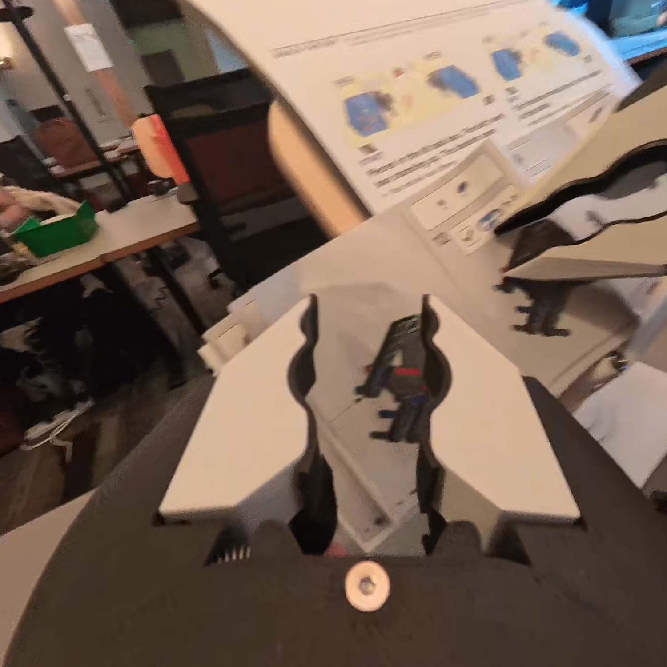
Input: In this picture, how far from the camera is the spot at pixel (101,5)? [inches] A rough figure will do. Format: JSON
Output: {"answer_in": 199}
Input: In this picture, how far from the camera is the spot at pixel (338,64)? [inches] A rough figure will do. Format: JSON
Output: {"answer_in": 8}
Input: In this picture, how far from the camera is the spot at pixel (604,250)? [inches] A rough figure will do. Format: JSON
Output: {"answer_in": 5}
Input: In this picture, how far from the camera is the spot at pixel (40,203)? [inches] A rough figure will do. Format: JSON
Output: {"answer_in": 76}
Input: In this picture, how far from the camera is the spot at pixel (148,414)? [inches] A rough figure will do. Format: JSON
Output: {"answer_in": 66}
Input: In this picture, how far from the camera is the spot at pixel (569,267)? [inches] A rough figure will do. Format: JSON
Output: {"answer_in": 6}
